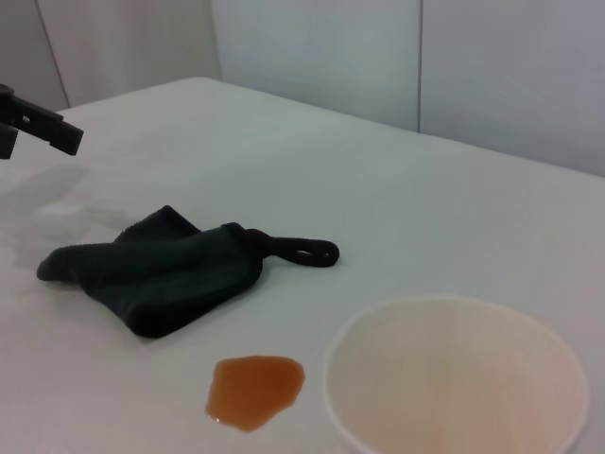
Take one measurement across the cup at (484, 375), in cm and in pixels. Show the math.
Real span ≈ 12.1 cm
Edge pixels: (323, 375), (584, 375)
Apparent span = 584 - 323 = 261 px
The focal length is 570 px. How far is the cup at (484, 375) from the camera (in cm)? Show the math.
Depth = focal length * real span / apparent span = 570 * 12.1 / 261 = 26.4 cm
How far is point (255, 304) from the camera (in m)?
0.336
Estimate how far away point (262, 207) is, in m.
0.448
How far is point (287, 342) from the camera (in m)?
0.303
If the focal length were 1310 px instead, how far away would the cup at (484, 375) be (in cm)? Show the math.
Depth = focal length * real span / apparent span = 1310 * 12.1 / 261 = 60.7 cm
